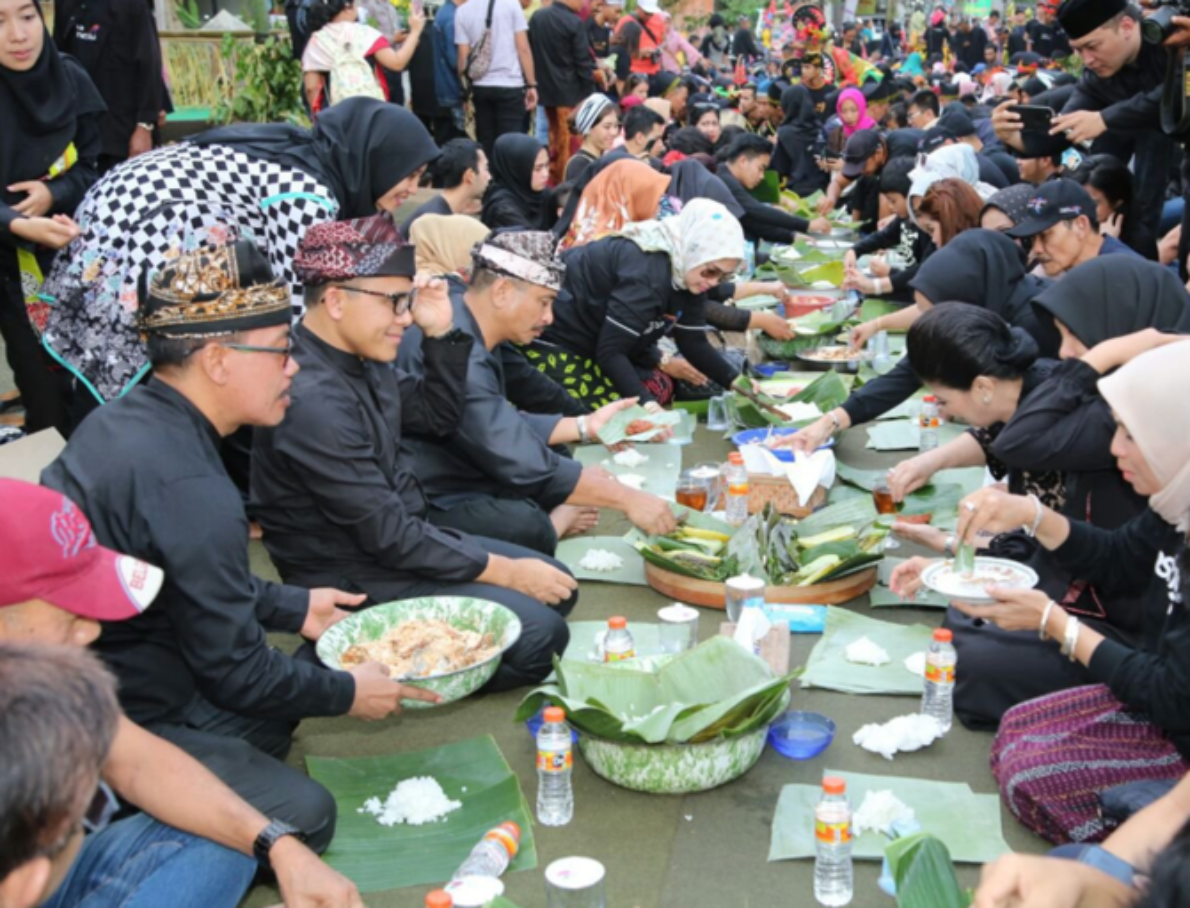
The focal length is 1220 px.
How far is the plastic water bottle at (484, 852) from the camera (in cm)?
265.4
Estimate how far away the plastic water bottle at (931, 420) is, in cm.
552.7
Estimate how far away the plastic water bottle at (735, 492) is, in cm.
452.3
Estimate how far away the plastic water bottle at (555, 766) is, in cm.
285.7
